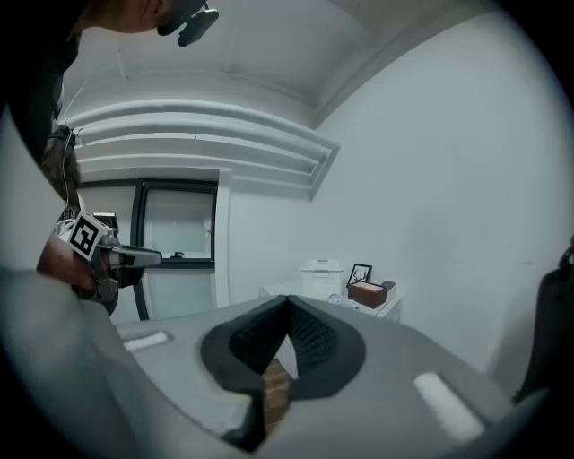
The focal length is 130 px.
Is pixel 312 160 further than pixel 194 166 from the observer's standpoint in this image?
Yes

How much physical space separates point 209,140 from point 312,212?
1346mm

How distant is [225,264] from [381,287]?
1.205m

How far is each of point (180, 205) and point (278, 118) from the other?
4.397 feet

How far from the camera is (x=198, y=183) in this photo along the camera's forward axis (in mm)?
1292

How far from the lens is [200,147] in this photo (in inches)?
42.85

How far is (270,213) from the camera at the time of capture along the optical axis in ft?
4.601

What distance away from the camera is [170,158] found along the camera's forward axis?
965 millimetres

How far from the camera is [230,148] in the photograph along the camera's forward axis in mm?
1183

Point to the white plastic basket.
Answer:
[320,275]

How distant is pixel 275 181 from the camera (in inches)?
57.51

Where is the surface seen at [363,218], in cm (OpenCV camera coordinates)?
(59.5, -8.3, 97.9)

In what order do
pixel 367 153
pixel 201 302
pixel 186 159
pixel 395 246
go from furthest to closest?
pixel 201 302, pixel 186 159, pixel 367 153, pixel 395 246

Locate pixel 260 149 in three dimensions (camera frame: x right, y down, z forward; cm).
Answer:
(-28.0, -81.8, 125.8)

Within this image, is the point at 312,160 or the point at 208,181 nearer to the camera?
the point at 208,181

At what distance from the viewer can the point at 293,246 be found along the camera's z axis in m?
1.484

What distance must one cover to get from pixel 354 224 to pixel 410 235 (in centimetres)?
45.1

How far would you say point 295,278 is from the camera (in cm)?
145.6
